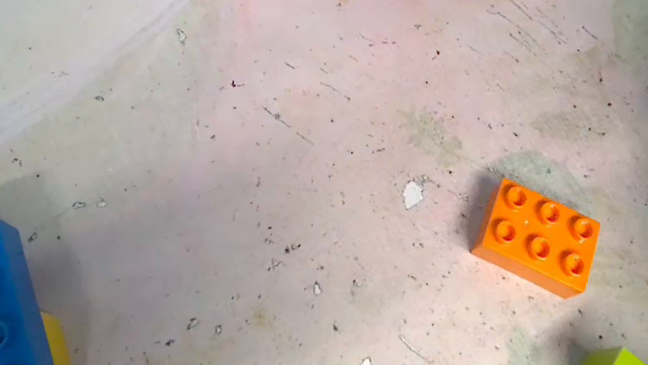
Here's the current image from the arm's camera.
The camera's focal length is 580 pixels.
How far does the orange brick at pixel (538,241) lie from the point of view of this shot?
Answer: Roughly 24.9 centimeters from the viewpoint.
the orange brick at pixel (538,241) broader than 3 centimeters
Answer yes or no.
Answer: Yes.
